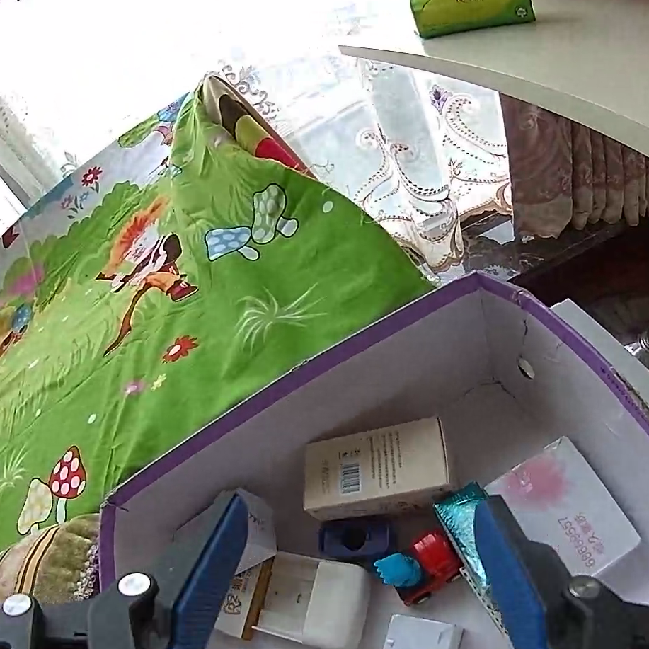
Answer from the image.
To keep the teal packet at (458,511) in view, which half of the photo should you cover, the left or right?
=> Left
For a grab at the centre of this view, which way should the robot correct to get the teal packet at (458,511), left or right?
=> Right
